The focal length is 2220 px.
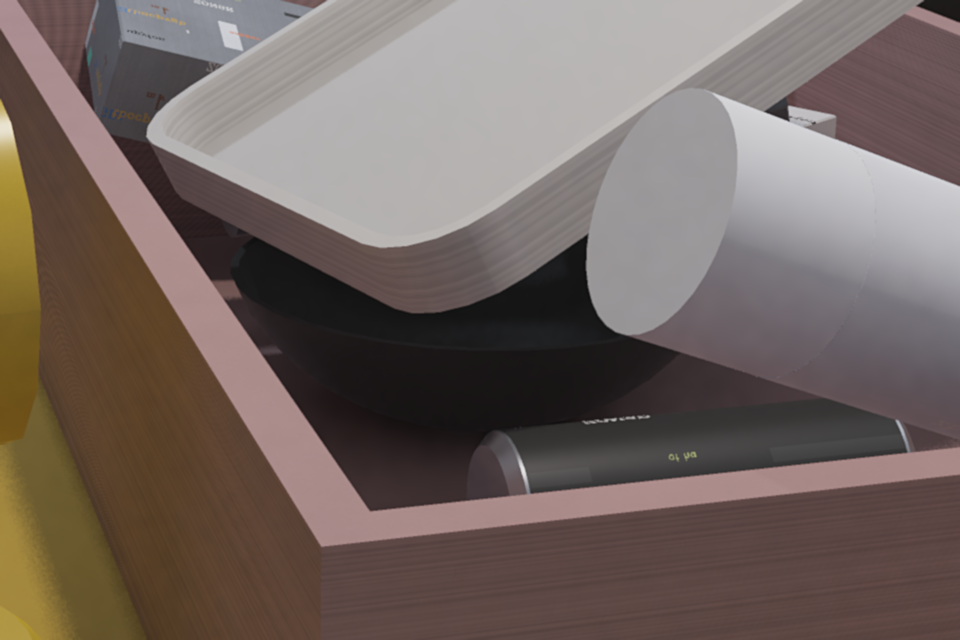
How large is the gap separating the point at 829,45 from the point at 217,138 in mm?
254

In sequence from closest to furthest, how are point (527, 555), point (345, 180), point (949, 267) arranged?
point (527, 555) → point (949, 267) → point (345, 180)

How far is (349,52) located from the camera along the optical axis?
84.7 cm

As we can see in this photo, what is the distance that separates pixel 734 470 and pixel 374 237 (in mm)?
129

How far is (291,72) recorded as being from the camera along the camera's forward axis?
83.7cm

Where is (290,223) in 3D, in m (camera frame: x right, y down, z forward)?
(-0.060, -0.030, 0.700)

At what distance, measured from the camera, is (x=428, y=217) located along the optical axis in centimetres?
69.6

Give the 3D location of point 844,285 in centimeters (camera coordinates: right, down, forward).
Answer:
(8.3, -0.8, 50.7)

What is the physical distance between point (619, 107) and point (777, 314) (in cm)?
21.5

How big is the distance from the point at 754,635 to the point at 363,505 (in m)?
0.09

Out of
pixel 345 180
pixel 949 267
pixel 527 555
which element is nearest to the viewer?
pixel 527 555

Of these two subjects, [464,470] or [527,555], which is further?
[464,470]

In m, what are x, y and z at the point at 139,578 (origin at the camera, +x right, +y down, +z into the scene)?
(-0.101, 0.077, 0.658)

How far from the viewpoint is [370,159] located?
753 mm

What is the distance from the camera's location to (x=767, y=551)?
0.47 m

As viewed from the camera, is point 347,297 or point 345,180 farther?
point 347,297

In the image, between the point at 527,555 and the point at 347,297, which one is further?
the point at 347,297

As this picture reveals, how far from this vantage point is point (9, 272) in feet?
1.64

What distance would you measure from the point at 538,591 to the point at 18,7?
0.55 meters

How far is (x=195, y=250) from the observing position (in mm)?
1007

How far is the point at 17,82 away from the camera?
0.85 m

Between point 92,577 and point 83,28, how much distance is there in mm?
359

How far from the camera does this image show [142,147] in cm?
100.4
